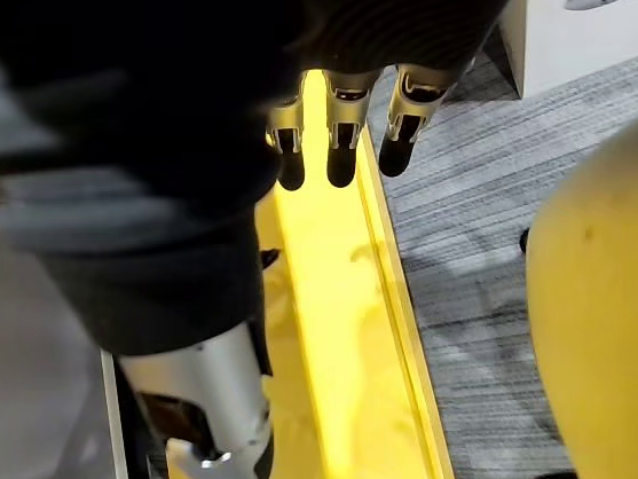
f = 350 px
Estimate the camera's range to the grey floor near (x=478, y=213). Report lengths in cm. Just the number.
55.5
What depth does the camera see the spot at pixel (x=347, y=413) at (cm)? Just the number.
44.9
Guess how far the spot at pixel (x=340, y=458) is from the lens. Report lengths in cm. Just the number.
45.0
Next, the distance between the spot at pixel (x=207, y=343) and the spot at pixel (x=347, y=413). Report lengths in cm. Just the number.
42.9
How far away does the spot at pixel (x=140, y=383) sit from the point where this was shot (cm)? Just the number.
7.9
